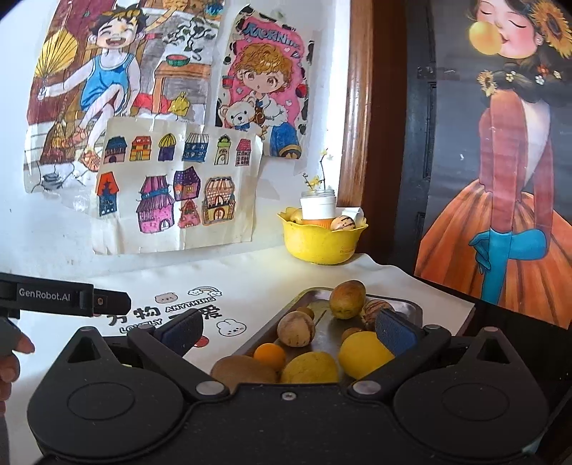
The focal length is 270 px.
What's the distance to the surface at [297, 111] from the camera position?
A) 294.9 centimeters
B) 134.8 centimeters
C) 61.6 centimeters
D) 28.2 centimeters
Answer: C
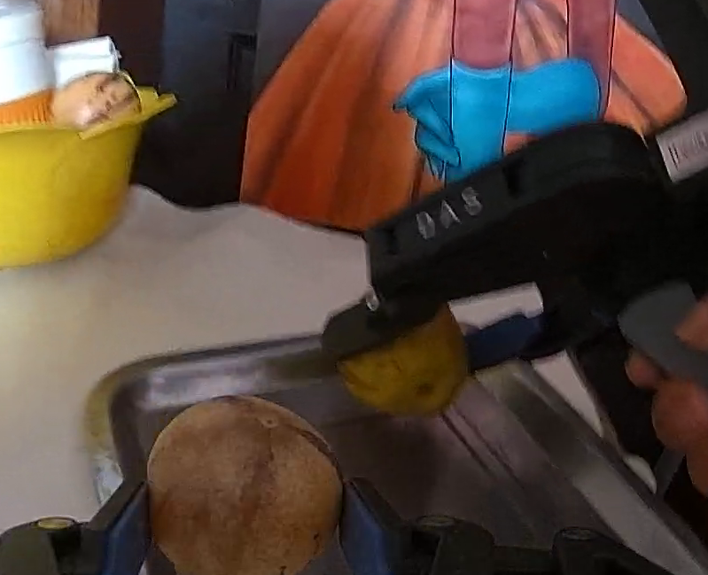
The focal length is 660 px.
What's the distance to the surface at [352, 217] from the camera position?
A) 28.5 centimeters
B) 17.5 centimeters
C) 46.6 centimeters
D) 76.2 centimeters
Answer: D
